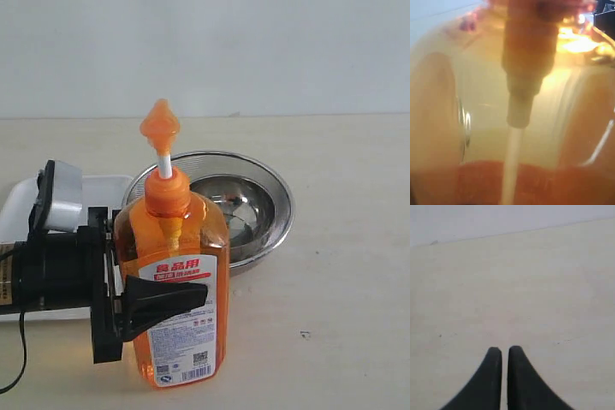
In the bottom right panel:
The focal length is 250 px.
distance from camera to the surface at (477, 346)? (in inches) 13.7 in
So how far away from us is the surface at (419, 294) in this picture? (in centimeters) 47.5 cm
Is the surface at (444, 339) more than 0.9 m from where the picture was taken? no
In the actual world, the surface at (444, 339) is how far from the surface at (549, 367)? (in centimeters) 15.8 cm
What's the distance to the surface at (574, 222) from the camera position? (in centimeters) 63.2 cm
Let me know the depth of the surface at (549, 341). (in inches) 13.2 in
